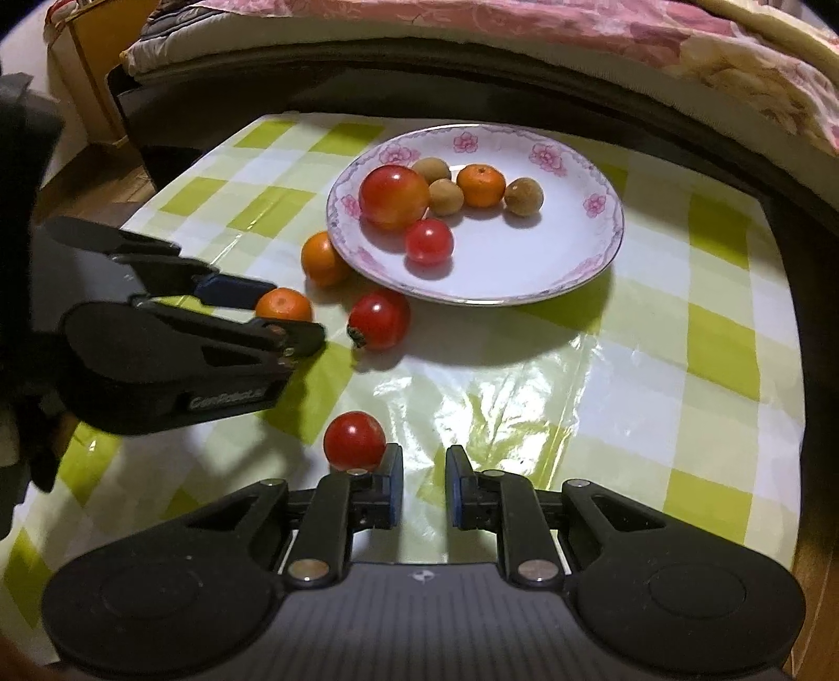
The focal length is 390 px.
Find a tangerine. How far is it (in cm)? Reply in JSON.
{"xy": [482, 185], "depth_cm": 23.2}
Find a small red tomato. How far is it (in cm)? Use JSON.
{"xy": [354, 438], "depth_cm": 14.3}
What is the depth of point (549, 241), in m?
0.228
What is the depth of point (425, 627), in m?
0.043
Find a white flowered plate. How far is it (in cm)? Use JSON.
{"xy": [508, 259], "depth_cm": 22.4}
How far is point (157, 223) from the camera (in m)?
0.285
